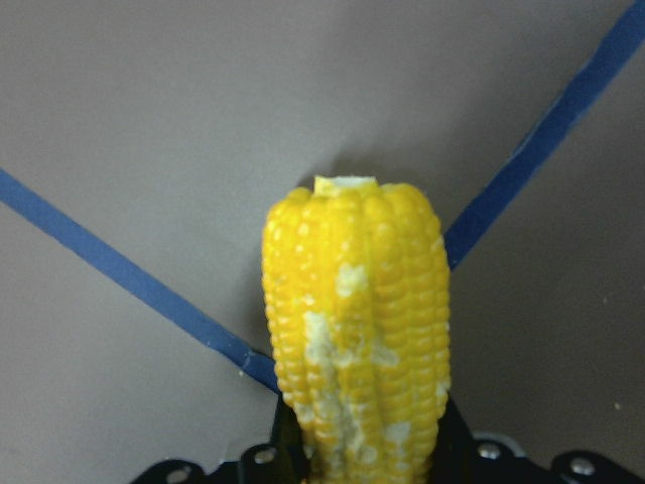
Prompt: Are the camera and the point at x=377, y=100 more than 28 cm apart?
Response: No.

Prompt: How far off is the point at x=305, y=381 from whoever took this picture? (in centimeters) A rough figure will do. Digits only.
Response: 12

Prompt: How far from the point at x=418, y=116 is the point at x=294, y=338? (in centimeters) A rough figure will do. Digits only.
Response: 8

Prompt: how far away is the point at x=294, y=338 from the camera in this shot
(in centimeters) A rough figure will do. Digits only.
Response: 12

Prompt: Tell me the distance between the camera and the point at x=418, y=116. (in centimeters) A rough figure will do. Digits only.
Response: 15

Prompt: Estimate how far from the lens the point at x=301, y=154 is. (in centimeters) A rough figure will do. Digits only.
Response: 15

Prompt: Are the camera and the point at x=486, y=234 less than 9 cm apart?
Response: No.

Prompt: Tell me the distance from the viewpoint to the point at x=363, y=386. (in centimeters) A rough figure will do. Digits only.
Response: 11

